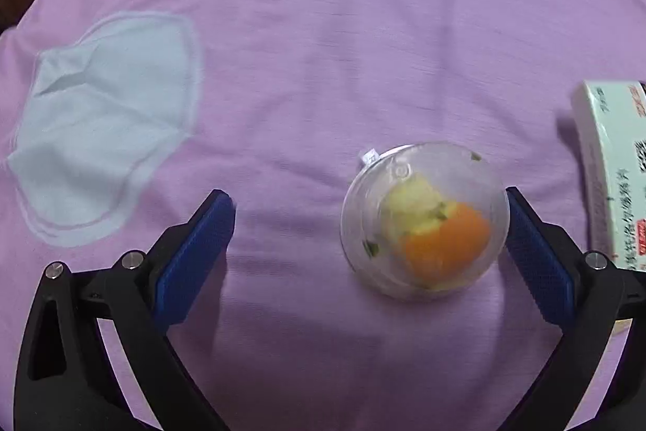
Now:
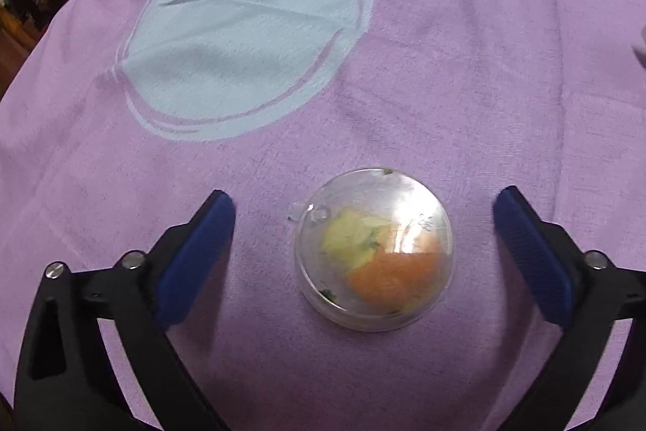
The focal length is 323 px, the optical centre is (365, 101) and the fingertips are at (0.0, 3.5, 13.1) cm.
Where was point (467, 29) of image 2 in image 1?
[300, 126]
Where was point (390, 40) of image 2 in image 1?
[208, 147]
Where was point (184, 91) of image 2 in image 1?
[50, 194]
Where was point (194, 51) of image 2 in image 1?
[54, 153]
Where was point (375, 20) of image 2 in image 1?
[198, 118]
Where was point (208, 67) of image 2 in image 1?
[63, 173]
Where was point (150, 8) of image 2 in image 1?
[31, 96]
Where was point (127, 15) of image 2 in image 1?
[18, 100]
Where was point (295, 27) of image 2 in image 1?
[127, 130]
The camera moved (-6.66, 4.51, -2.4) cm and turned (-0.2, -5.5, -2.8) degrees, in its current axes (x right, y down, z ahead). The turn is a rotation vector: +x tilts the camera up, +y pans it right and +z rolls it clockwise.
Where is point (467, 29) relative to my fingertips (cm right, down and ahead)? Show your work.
In image 1: (300, 126)
Lens distortion: small
Without the rotation = (300, 126) rotated by (0.2, 5.5, 2.8) degrees = (331, 122)
Parallax in x = 331 - 467 = -136 px
Pixels from centre = 331 - 365 = -34 px
Depth = (focal length · move right - pixels from centre · move ahead) / parallax = (323 · (-6.66) - (-34) · (-2.4)) / (-136) = (-2151.18 - 81.6) / (-136) = -2232.78 / (-136) = 16.4 cm
Right of the camera ≈ 5.4 cm
Down from the camera ≈ -3.9 cm
From the fingertips = (right, down, depth) - fingertips = (5.4, -3.9, 16.4) - (0.0, 3.5, 13.1) = (5.4, -7.4, 3.3) cm
Between the fingers? no
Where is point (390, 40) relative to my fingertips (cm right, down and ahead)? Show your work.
In image 1: (208, 147)
Lens distortion: too large to triangulate
Depth ≈ 15.2 cm
Right of the camera = (x - centre x) · depth / focal length = (390 - 365) · 15.2 / 323 = 1.2 cm
Down from the camera = (y - centre y) · depth / focal length = (40 - 101) · 15.2 / 323 = -2.9 cm
From the fingertips = (right, down, depth) - fingertips = (1.2, -2.9, 15.2) - (0.0, 3.5, 13.1) = (1.2, -6.4, 2.1) cm
Between the fingers? no
